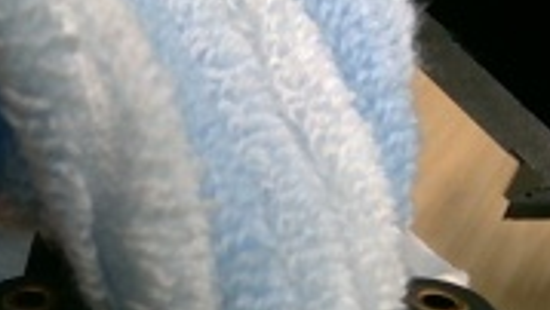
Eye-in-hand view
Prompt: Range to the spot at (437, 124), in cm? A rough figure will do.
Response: 53 cm

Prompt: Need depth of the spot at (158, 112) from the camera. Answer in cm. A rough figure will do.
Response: 6 cm

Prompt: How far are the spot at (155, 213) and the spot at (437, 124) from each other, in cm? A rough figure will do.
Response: 49 cm

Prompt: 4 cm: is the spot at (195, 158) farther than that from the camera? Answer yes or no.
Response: yes

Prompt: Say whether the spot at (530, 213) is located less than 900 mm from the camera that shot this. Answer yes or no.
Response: yes

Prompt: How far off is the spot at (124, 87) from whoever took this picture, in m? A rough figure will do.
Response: 0.06 m

